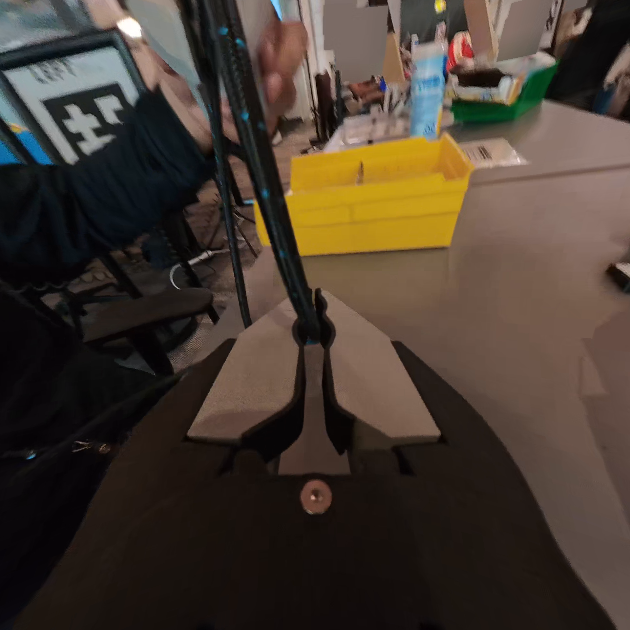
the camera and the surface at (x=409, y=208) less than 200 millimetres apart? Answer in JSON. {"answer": false}
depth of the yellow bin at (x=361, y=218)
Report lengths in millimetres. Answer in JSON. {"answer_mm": 367}
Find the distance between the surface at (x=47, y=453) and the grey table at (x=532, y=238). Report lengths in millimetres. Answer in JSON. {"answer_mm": 610}
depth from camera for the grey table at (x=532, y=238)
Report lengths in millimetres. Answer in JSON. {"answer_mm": 361}
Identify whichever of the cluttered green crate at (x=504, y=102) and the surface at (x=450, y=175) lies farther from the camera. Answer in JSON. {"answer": "cluttered green crate at (x=504, y=102)"}
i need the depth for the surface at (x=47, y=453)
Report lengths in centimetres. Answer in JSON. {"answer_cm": 25.2}
